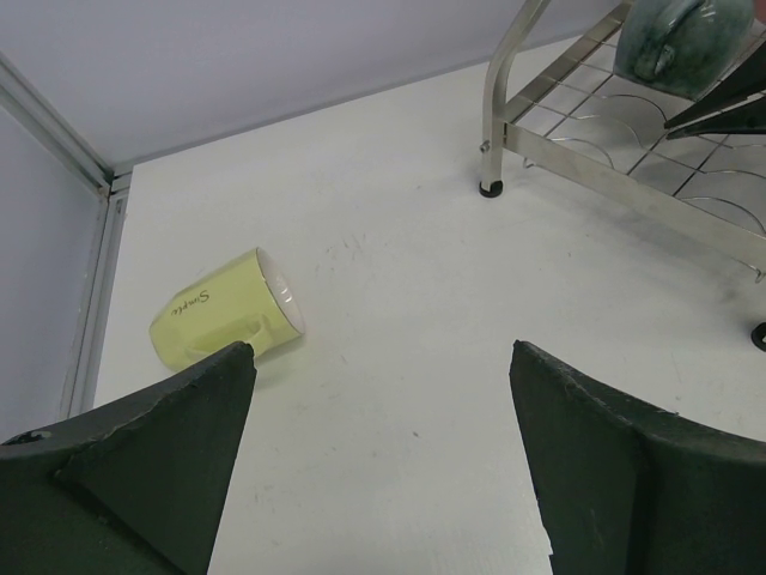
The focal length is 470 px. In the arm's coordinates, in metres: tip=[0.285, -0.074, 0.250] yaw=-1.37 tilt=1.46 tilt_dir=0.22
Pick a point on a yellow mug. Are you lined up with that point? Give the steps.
Yellow mug: at (243, 302)
Spot straight below the gripper: (440, 489)
Offset right in the picture ~ -0.141 m
Offset up in the picture ~ 0.128 m
Picture right, in the arm's axes = (cos(yaw), sin(yaw)) = (cos(-1.37), sin(-1.37)) = (0.199, -0.980)
Picture up, in the arm's axes = (-sin(yaw), cos(yaw)) = (0.980, 0.199)
Move = offset right * picture right + offset up * picture up = -0.141 * (0.199, -0.980) + 0.128 * (0.980, 0.199) = (0.097, 0.164) m
Goal = tip + move = (0.285, -0.074) + (0.097, 0.164) = (0.382, 0.090) m
Distance to move = sqrt(0.097**2 + 0.164**2) = 0.191 m
Lined up (within 0.02 m)? 0.191 >= 0.02, so no
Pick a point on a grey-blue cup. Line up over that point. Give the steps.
Grey-blue cup: at (676, 47)
Spot straight below the gripper: (440, 489)
Offset right in the picture ~ 0.214 m
Offset up in the picture ~ 0.297 m
Picture right, in the arm's axes = (cos(yaw), sin(yaw)) = (cos(-1.37), sin(-1.37)) = (0.199, -0.980)
Picture up, in the arm's axes = (-sin(yaw), cos(yaw)) = (0.980, 0.199)
Move = offset right * picture right + offset up * picture up = 0.214 * (0.199, -0.980) + 0.297 * (0.980, 0.199) = (0.334, -0.151) m
Goal = tip + move = (0.285, -0.074) + (0.334, -0.151) = (0.619, -0.225) m
Distance to move = sqrt(0.334**2 + (-0.151)**2) = 0.367 m
Lined up to begin with (within 0.02 m)? 0.367 >= 0.02, so no
